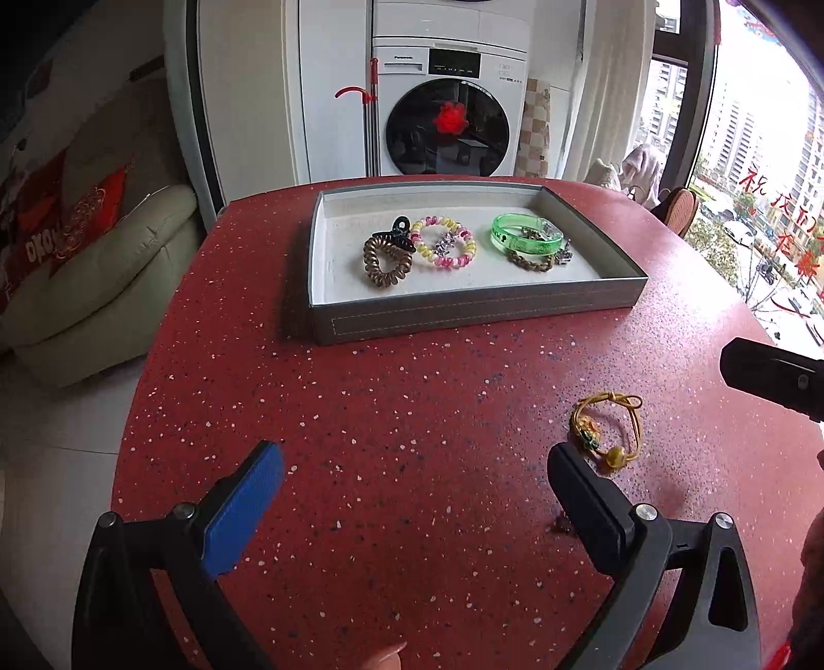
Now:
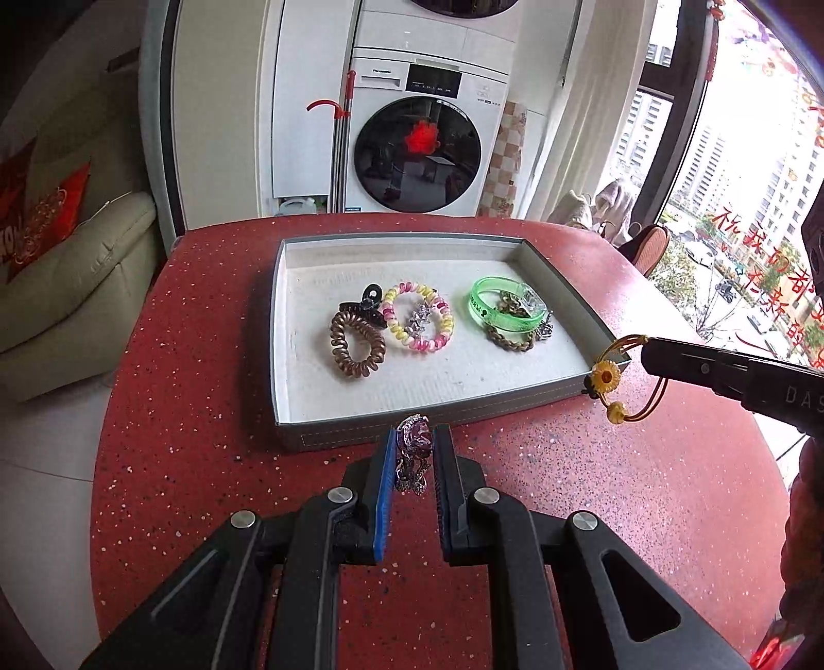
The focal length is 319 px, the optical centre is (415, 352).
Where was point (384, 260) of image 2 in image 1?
[414, 207]
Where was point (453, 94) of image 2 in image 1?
[476, 74]
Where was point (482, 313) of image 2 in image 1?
[502, 239]
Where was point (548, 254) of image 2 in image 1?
[571, 205]
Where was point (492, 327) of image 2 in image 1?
[512, 250]
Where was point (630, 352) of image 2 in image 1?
[653, 284]
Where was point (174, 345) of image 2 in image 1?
[223, 280]
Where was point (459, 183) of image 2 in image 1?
[492, 163]
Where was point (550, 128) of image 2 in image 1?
[574, 102]
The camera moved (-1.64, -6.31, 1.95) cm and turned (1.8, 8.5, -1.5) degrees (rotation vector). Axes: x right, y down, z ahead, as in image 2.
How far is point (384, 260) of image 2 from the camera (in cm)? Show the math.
Match in image 1: (414, 207)
Lens distortion: too large to triangulate
Depth by eye ≈ 33.7 cm
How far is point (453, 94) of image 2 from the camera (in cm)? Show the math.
Match in image 1: (476, 74)
Lens distortion: too large to triangulate
Depth by eye ≈ 86.7 cm
